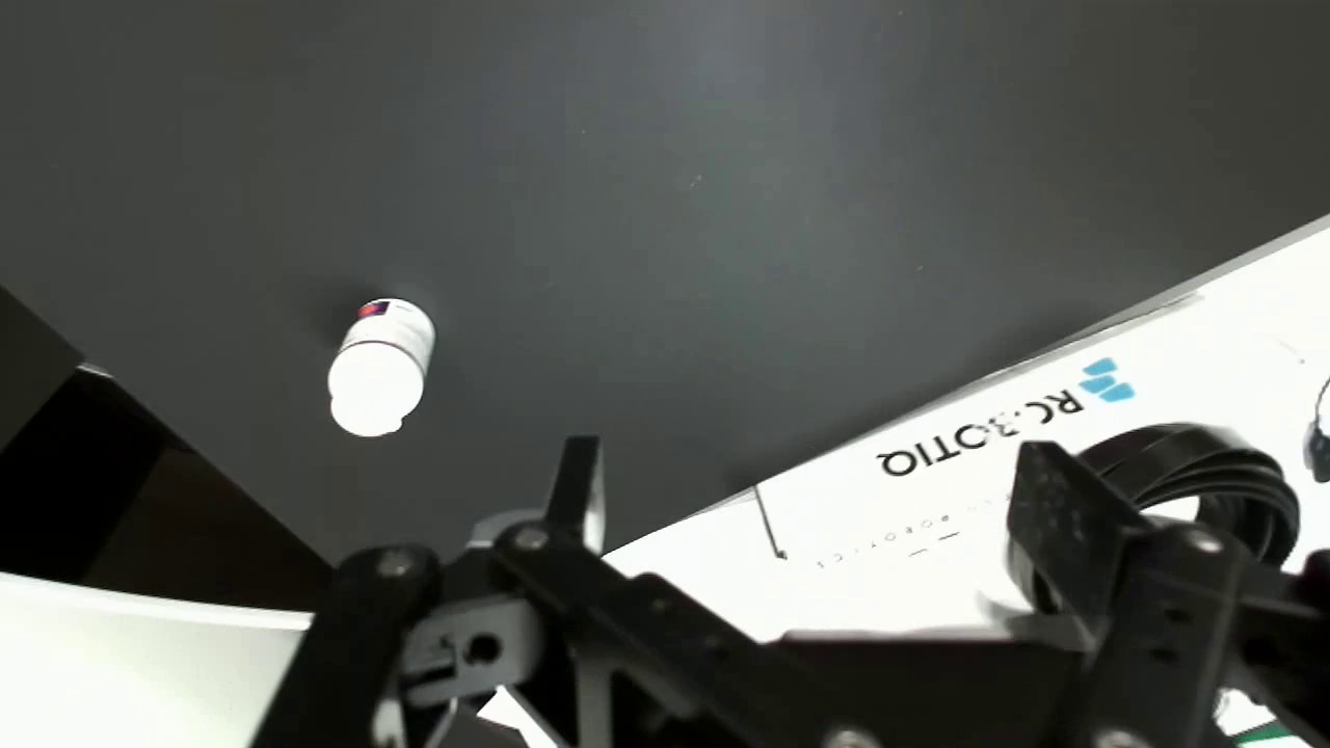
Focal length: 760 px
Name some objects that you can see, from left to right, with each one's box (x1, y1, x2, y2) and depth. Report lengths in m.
- white bottle: [328, 298, 435, 437], 0.472 m
- white cardboard box: [607, 218, 1330, 640], 0.606 m

